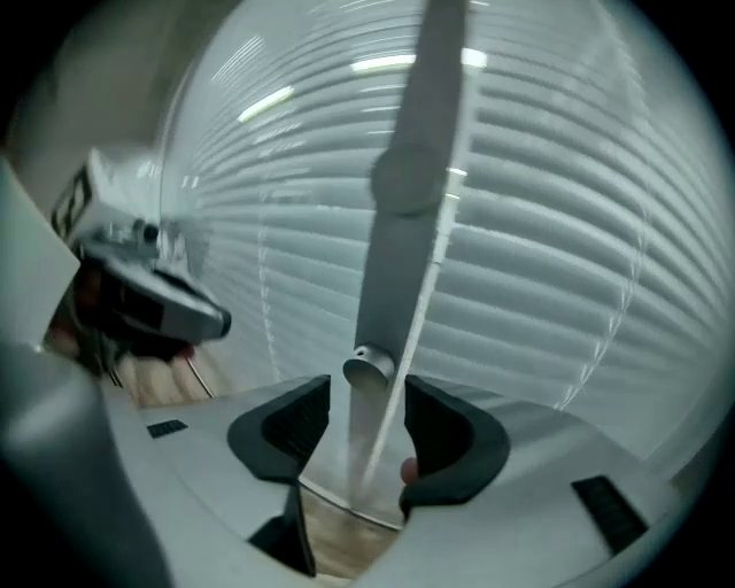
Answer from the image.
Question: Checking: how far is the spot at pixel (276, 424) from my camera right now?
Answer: Estimated at 5.1 cm.

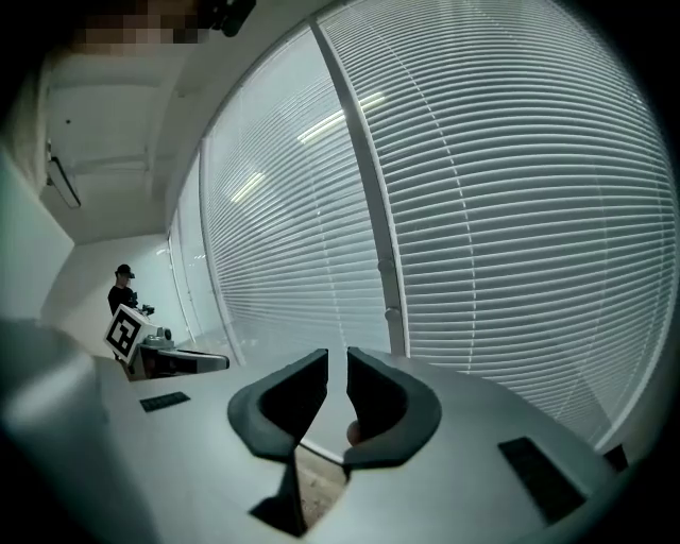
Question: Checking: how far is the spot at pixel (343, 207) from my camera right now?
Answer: Estimated at 41.7 cm.

